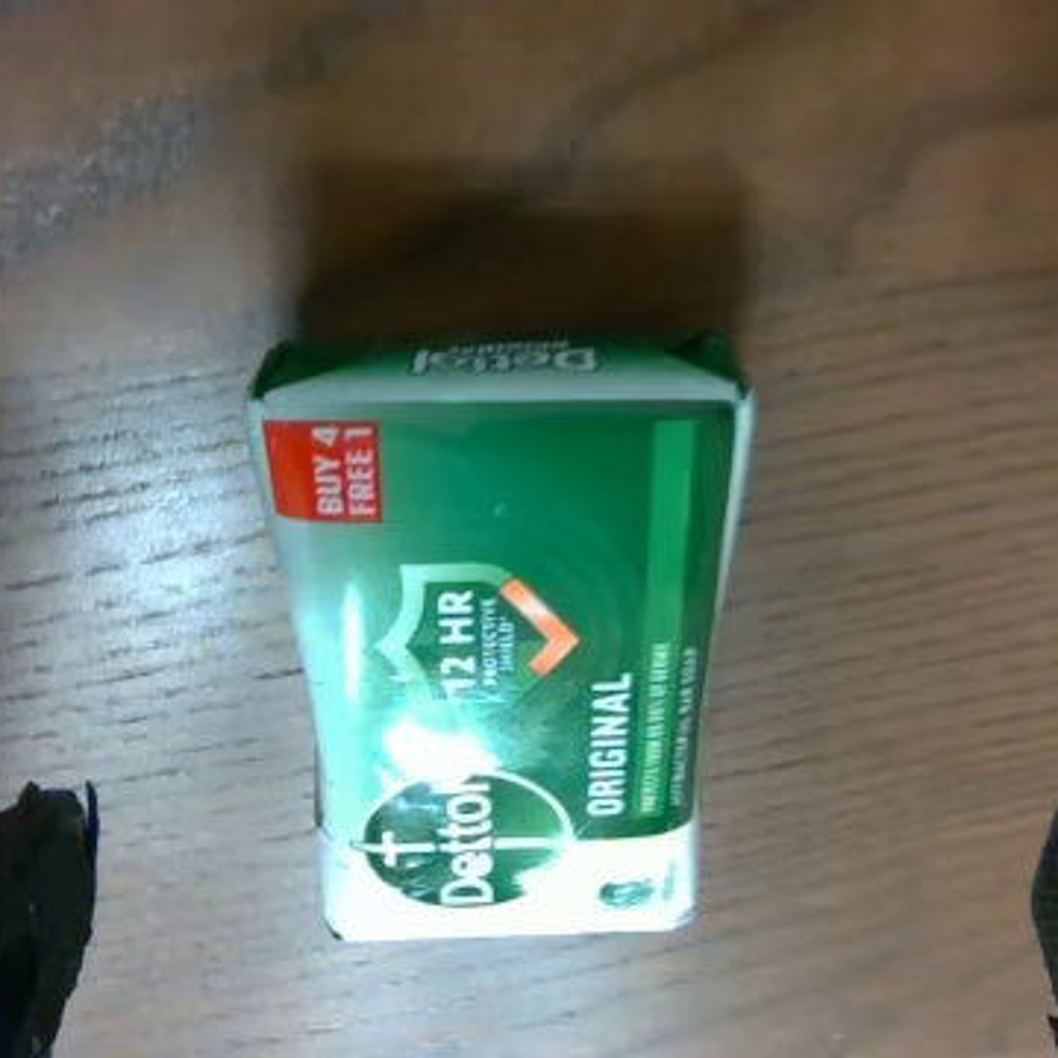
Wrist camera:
object width the box ... 48mm.
the box z distance from camera ... 102mm.
